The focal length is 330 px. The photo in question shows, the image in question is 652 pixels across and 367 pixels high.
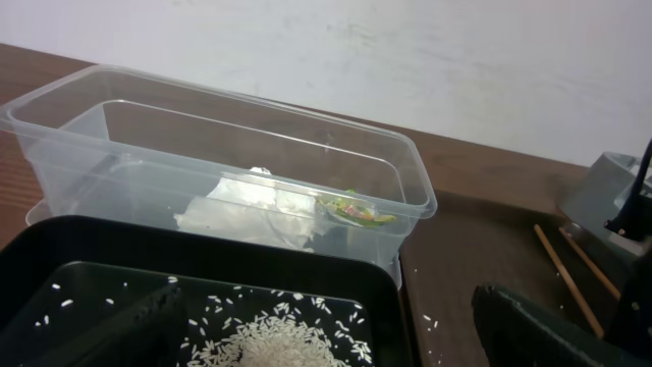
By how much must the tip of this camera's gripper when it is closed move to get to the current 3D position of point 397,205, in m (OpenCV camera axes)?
(0.051, -0.018, 0.144)

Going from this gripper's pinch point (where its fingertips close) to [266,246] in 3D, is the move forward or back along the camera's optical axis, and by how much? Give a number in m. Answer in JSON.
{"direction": "forward", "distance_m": 0.162}

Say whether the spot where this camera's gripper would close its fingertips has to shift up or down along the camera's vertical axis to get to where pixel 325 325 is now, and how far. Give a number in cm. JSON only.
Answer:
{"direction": "down", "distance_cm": 7.8}

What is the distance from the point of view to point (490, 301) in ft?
0.27

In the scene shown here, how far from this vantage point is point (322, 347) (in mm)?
245

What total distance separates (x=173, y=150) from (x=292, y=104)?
27.7 centimetres

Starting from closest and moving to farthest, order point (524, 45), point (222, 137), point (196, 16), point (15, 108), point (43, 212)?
1. point (15, 108)
2. point (43, 212)
3. point (222, 137)
4. point (196, 16)
5. point (524, 45)

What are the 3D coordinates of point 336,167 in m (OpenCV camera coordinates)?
(0.009, -0.018, 0.369)

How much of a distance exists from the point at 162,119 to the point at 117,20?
30.0 centimetres

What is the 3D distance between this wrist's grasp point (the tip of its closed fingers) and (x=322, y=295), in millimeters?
196

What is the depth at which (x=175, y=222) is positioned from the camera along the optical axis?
26.4 cm

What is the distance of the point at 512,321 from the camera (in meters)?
0.07

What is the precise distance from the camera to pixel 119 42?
53.0 centimetres

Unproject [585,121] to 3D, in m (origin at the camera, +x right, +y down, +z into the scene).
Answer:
(0.496, -0.120, 0.632)

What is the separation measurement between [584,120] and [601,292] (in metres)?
0.40

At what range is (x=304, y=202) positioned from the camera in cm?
24.3

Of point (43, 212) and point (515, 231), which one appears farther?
point (515, 231)

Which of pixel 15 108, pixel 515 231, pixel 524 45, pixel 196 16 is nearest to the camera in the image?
pixel 15 108

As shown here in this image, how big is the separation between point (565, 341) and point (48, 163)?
300 mm

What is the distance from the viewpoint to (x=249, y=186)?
0.778 ft

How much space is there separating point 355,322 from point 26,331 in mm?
222

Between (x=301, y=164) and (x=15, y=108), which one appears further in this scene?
(x=301, y=164)

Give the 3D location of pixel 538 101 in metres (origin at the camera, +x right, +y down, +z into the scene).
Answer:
(0.388, -0.153, 0.607)

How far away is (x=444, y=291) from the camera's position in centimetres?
32.0

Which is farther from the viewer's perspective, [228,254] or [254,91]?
[254,91]

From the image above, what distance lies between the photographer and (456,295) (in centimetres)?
31.9

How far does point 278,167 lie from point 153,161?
164 millimetres
